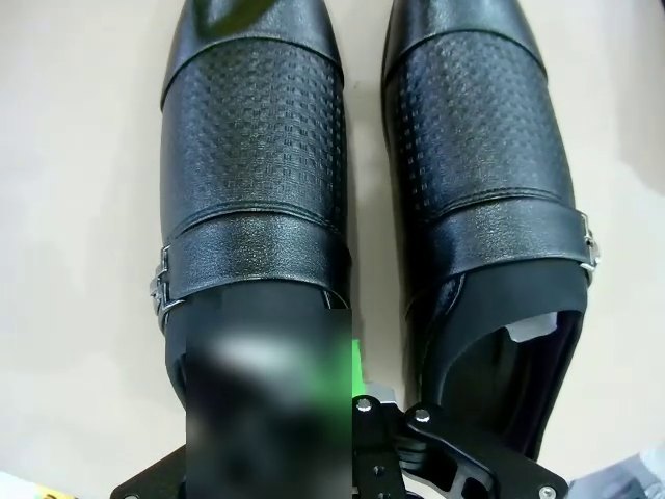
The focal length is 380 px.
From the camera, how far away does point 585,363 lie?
232 millimetres

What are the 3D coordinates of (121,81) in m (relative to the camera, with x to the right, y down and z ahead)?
(-0.117, -0.097, 0.170)

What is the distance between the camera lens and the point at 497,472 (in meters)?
0.073

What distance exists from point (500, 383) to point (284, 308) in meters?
0.133

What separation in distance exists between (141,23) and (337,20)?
0.354 feet

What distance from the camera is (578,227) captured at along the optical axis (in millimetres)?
118

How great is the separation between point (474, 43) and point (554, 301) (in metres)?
0.105

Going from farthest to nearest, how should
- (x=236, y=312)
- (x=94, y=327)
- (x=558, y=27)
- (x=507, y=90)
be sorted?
(x=94, y=327) > (x=558, y=27) > (x=507, y=90) > (x=236, y=312)

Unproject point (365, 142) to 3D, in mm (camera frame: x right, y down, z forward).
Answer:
(17, -58, 185)

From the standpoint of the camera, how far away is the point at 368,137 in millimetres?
185

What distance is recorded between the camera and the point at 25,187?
0.602 ft

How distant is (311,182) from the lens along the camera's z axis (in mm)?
128

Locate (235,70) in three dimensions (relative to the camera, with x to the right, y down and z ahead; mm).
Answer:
(-36, -70, 126)

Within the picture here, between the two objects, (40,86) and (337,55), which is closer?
(337,55)

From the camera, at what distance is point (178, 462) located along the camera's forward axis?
8.1 cm

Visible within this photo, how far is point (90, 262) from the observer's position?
19.9 centimetres

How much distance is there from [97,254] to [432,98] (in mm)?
202

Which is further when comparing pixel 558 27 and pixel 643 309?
pixel 643 309

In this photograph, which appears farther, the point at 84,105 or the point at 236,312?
the point at 84,105

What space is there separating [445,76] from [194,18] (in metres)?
0.110

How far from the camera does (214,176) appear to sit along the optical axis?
12.2 centimetres

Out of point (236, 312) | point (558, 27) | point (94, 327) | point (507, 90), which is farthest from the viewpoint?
point (94, 327)

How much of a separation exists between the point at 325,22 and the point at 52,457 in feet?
1.361
